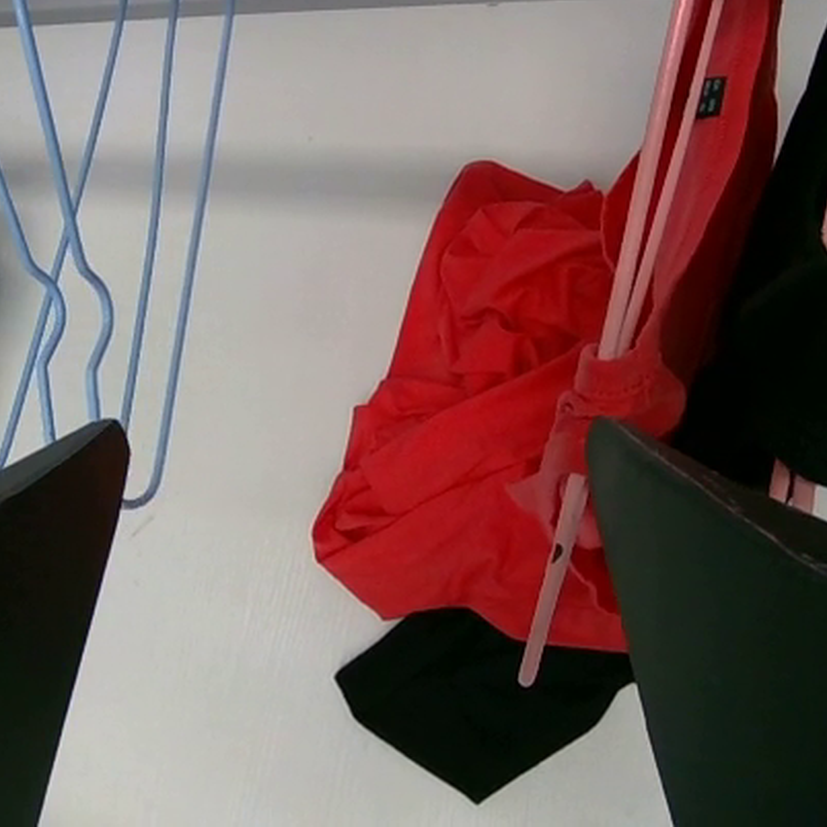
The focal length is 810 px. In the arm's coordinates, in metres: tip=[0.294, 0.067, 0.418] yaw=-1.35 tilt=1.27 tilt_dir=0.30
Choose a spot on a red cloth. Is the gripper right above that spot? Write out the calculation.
Red cloth: at (420, 529)
Where the gripper would land: (529, 590)
Offset right in the picture ≈ -0.065 m
Offset up in the picture ≈ 0.039 m
Picture right, in the arm's axes = (cos(yaw), sin(yaw)) = (cos(-1.35), sin(-1.35)) = (0.219, -0.976)
Picture up, in the arm's axes = (-sin(yaw), cos(yaw)) = (0.976, 0.219)
Move = offset right × picture right + offset up × picture up = -0.065 × (0.219, -0.976) + 0.039 × (0.976, 0.219) = (0.024, 0.072) m
Target = tip + move = (0.294, 0.067) + (0.024, 0.072) = (0.318, 0.139) m
Distance to move = √(0.024² + 0.072²) = 0.076 m
Lined up (within 0.02 m)? 0.076 ≥ 0.02, so no
